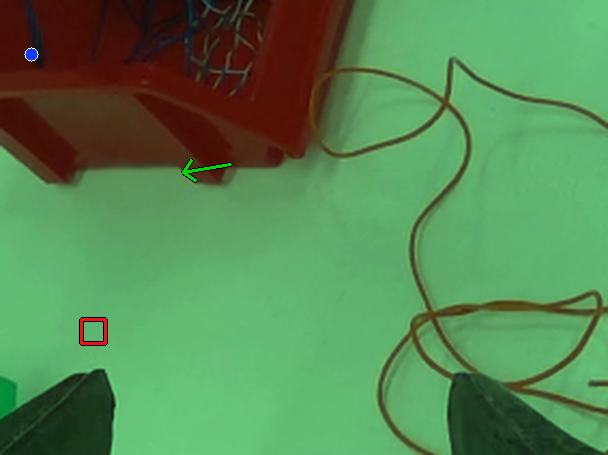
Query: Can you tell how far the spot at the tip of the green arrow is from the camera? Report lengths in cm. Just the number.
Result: 37.0
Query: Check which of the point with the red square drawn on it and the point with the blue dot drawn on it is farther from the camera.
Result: point with the blue dot drawn on it
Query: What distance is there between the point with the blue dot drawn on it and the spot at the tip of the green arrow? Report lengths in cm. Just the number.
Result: 11.7
